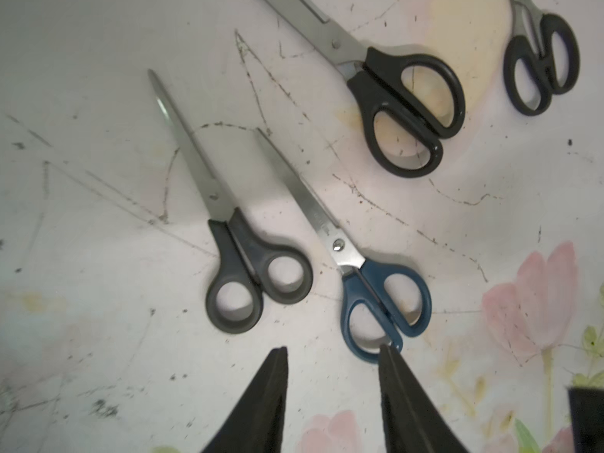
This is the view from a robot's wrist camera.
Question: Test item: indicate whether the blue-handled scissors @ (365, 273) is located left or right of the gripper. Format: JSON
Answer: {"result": "right"}

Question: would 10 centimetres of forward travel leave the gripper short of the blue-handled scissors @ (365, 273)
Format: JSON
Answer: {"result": false}

